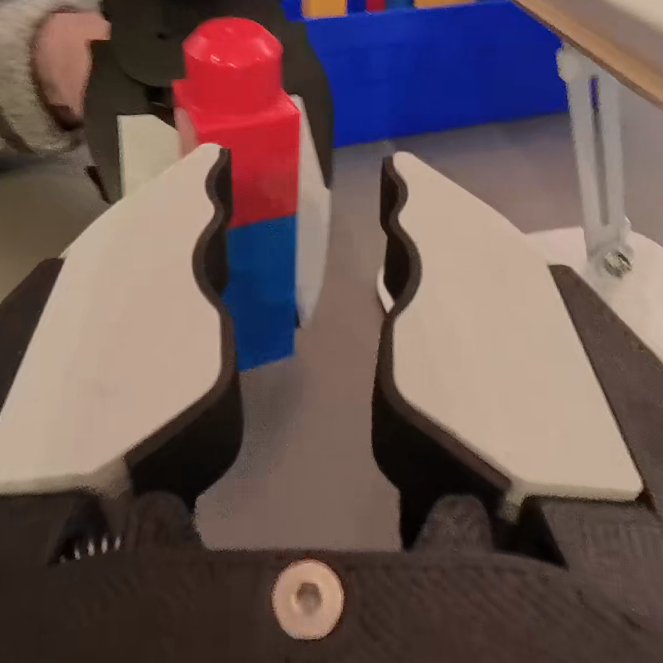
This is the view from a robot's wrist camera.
> Given 67 cm, is the blue bin at x=427, y=65 nearer the camera than that?
yes
> checking depth order, the point at x=542, y=342 or the point at x=457, y=207 nearer the camera? Answer in a sentence.
Pretty sure it's the point at x=542, y=342.
> farther from camera: the point at x=574, y=634 than the point at x=501, y=157?
no
